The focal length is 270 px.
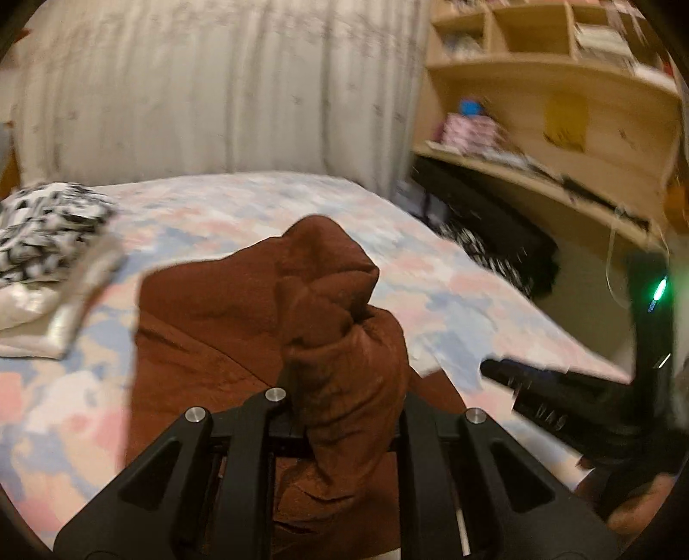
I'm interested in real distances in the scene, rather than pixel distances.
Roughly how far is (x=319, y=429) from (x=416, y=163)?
1654 mm

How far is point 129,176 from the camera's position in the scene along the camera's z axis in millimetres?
1133

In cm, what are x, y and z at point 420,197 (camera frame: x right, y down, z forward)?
(49.7, -45.8, 153.1)

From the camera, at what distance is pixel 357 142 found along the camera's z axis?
4.847 feet

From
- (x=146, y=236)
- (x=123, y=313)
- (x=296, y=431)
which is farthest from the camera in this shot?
(x=146, y=236)

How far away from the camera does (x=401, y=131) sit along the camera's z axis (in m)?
1.509

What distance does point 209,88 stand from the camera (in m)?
1.065

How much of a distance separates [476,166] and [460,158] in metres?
0.123

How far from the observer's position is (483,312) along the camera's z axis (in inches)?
18.07

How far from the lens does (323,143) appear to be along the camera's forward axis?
1.477m

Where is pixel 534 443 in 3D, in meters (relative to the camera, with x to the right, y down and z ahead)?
(0.251, 0.221, 0.216)

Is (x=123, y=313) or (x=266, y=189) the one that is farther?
(x=266, y=189)

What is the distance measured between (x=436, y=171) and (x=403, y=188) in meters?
0.315

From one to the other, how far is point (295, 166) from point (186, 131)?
700 mm

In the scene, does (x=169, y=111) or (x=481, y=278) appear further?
(x=169, y=111)

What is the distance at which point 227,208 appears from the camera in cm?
79.5

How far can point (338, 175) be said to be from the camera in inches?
62.34

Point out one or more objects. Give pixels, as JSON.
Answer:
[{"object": "rust-brown garment", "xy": [327, 310]}]
